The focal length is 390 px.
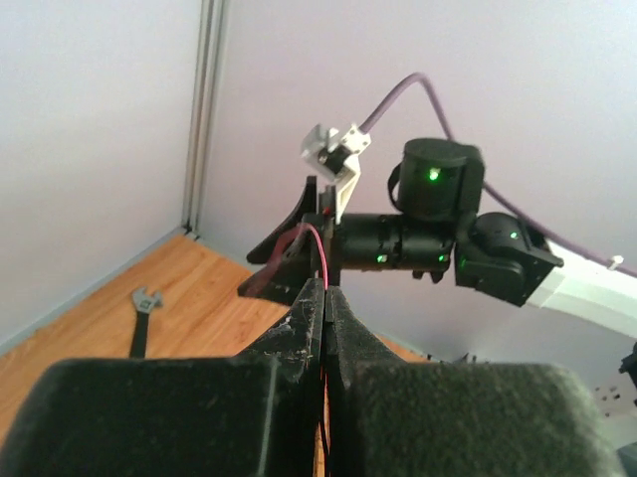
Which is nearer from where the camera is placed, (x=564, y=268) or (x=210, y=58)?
(x=564, y=268)

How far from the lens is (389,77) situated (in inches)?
25.87

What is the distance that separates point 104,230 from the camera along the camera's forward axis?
0.72 m

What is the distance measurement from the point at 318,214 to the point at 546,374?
305mm

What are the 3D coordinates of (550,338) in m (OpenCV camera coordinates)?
(0.457, 0.195, 0.778)

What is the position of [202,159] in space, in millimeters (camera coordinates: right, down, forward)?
(-275, -186, 873)

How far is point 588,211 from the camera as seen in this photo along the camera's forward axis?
2.087 ft

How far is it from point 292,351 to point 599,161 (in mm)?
690

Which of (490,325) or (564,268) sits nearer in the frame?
(564,268)

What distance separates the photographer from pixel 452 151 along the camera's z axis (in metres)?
0.33

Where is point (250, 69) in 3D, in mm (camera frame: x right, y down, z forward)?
(-144, -335, 748)

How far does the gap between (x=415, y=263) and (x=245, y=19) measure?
594mm

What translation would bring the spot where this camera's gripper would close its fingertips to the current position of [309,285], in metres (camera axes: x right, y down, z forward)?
(-0.005, -0.003, -0.009)

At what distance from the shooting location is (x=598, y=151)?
591 millimetres

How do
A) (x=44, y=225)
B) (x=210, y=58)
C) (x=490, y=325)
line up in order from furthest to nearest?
(x=490, y=325) > (x=210, y=58) > (x=44, y=225)

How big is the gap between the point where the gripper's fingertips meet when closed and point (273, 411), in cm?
10.9

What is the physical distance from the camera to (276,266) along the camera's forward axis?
0.36 meters

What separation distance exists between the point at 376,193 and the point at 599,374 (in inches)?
22.88

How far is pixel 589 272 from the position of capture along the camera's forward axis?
0.35 meters

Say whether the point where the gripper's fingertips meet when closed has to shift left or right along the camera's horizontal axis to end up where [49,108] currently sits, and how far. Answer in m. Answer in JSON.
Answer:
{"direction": "left", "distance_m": 0.366}

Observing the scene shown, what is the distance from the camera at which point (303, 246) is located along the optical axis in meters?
0.34

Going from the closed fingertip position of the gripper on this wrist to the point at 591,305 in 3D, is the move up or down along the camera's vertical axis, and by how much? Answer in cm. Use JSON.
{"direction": "down", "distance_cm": 4.1}

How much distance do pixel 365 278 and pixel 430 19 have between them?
51.8cm

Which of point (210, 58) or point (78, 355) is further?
point (210, 58)

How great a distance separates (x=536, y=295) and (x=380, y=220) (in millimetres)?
160

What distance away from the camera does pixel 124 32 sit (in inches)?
22.27

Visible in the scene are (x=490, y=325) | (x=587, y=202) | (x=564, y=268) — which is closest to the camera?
(x=564, y=268)
